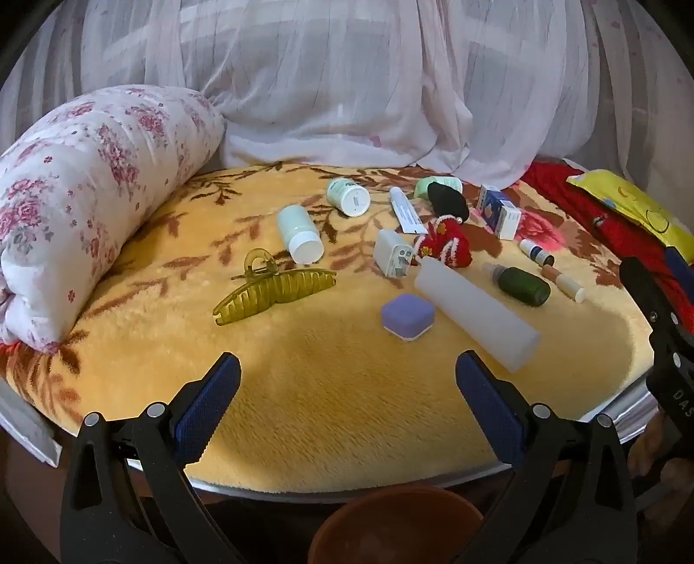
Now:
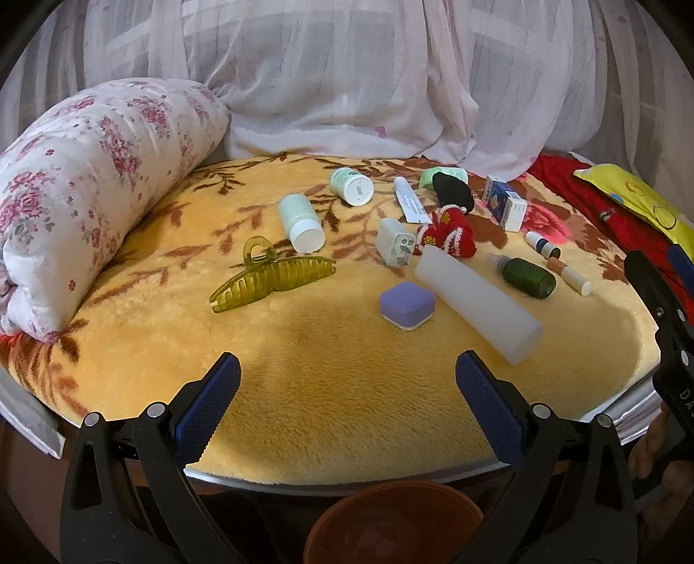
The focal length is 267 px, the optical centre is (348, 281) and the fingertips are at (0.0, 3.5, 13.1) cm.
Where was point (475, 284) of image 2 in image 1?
[472, 294]
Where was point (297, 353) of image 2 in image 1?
[303, 366]
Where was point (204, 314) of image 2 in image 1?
[207, 326]
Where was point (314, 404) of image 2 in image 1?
[322, 414]
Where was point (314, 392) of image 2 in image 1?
[321, 403]
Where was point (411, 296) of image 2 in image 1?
[411, 307]
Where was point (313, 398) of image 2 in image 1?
[321, 409]
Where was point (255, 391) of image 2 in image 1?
[262, 402]
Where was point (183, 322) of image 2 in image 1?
[187, 334]
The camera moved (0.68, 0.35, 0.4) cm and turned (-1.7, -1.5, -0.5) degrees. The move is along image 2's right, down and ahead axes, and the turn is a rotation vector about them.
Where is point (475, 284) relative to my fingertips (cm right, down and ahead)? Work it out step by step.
Match in image 1: (472, 294)
Lens distortion: small
With the camera's turn undone = (472, 294) rotated by (1.7, 1.5, 0.5) degrees = (480, 287)
Disparity in x = 480 - 475 = 5 px, too small to triangulate
Depth ≈ 16.6 cm
Right of the camera ≈ 8.5 cm
Down from the camera ≈ 0.2 cm
From the fingertips = (right, down, depth) - fingertips = (8.5, 0.2, 16.6) - (0.0, 3.5, 13.1) = (8.5, -3.3, 3.5) cm
Between the fingers? no
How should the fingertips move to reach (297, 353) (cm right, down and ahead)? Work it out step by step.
Match in image 1: (303, 366)
Lens distortion: small
With the camera's turn undone = (303, 366) rotated by (1.7, 1.5, 0.5) degrees = (310, 357)
Disparity in x = 310 - 297 = 13 px
Pixels from centre = 310 - 348 = -38 px
Depth = (focal length * move right - pixels from centre * move ahead) / disparity = (267 * 0.68 - (-38) * 0.4) / 13 = (181.56 - (-15.2)) / 13 = 196.76 / 13 = 15.1 cm
Right of the camera ≈ -3.1 cm
Down from the camera ≈ 4.3 cm
From the fingertips = (right, down, depth) - fingertips = (-3.1, 4.3, 15.1) - (0.0, 3.5, 13.1) = (-3.1, 0.8, 2.0) cm
Between the fingers? no
